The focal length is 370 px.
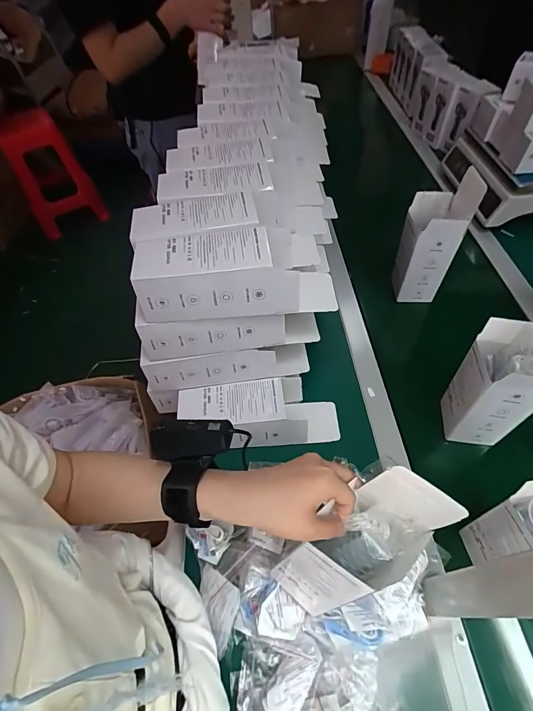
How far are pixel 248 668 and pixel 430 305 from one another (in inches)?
35.22

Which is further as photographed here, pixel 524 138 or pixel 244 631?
pixel 524 138

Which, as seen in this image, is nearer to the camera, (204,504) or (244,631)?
(204,504)

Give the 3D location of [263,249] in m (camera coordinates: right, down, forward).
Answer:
(-0.003, -0.125, 0.430)

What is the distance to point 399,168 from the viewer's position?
5.289 feet

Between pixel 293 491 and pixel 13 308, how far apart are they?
6.896ft

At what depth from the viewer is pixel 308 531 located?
0.979 feet

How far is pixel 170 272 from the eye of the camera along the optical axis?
41.3 cm

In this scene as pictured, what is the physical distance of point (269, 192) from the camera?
52.3 cm

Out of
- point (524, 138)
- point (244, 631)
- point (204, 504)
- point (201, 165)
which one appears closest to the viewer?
point (204, 504)

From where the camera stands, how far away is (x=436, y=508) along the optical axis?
310 millimetres

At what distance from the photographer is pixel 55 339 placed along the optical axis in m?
2.034

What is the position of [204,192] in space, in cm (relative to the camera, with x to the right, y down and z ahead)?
(-8.5, -22.5, 50.6)

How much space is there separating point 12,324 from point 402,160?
2068 mm

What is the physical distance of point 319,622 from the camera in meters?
0.430

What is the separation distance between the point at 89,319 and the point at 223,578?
1.888 meters

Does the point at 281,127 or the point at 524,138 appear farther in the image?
the point at 524,138

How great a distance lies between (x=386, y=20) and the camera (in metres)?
1.239

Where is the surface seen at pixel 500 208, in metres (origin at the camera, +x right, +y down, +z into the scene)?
(0.503, -0.315, 0.785)

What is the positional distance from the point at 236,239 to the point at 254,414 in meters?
0.249

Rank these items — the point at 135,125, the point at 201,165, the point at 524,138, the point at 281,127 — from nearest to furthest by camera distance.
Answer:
the point at 201,165, the point at 281,127, the point at 524,138, the point at 135,125

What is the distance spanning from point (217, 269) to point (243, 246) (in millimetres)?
47

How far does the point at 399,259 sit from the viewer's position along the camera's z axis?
70.5cm
